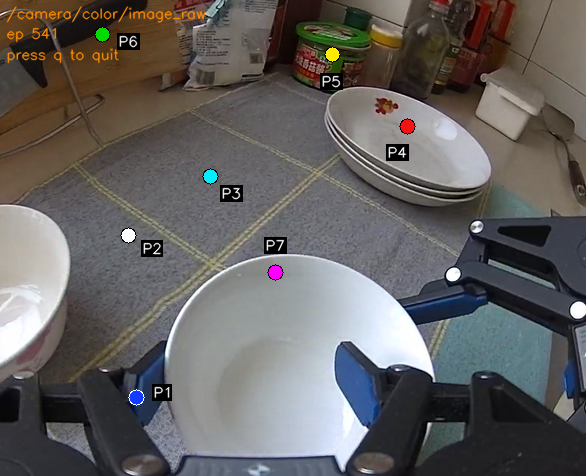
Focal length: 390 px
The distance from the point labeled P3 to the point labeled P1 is 25.5 cm.
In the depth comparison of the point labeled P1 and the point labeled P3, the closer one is the point labeled P1.
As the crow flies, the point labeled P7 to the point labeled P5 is 40.1 cm.
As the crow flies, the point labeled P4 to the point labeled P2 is 33.7 cm.
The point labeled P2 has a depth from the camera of 26.6 cm.
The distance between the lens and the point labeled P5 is 47.8 cm.
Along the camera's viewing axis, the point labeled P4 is 44.3 cm out.
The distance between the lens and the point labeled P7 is 17.6 cm.
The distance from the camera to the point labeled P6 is 28.7 cm.
